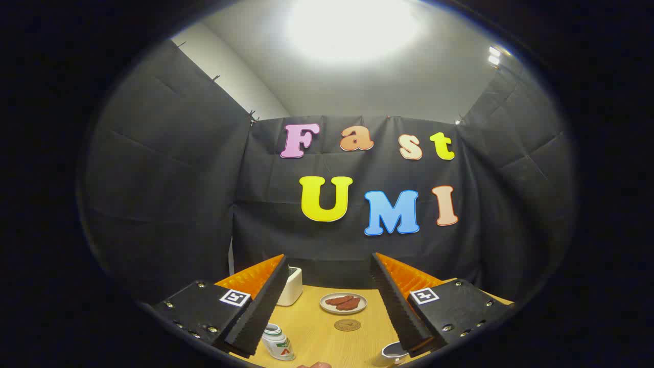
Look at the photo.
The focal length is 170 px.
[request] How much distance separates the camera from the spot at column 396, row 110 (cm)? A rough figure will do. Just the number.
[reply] 203
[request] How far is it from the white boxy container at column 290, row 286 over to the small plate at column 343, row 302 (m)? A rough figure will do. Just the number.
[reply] 0.24
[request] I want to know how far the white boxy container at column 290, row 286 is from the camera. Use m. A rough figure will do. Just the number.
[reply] 0.52
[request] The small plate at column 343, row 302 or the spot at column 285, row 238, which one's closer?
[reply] small plate at column 343, row 302
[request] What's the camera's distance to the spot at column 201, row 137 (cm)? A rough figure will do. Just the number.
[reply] 71
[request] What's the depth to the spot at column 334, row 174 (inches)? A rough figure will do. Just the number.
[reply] 41
